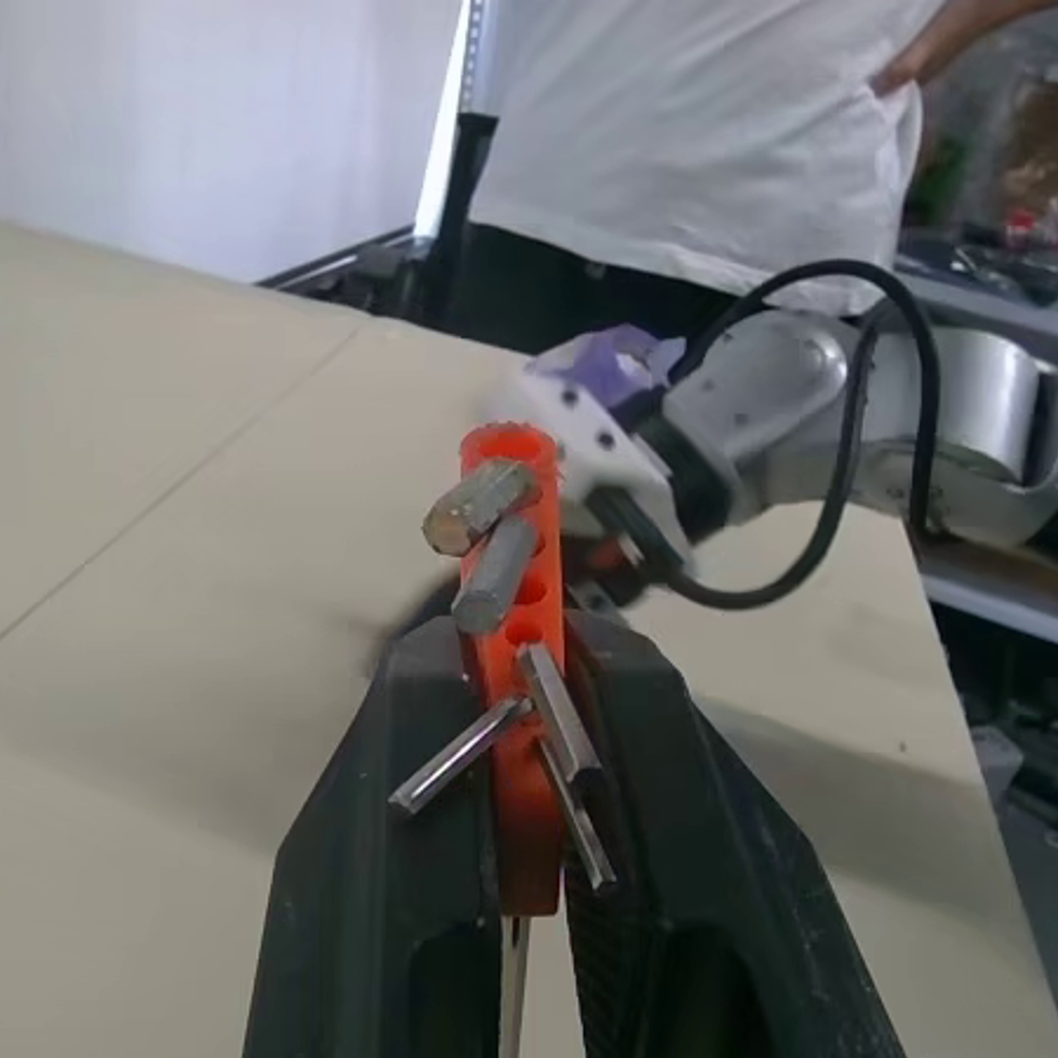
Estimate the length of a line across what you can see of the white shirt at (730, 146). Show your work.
Real size: about 40.1 cm
Endpoints: (492, 146), (918, 146)
Size in the image = 918 - 492 = 426 px
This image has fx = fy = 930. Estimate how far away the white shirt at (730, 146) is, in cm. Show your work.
Distance = focal length * real size / size in the image = 930 * 40.1 / 426 = 87.5 cm
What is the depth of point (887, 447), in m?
0.283
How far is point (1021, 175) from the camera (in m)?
1.227
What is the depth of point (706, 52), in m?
0.830
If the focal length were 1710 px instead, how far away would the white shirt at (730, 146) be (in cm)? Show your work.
Distance = focal length * real size / size in the image = 1710 * 40.1 / 426 = 161.0 cm
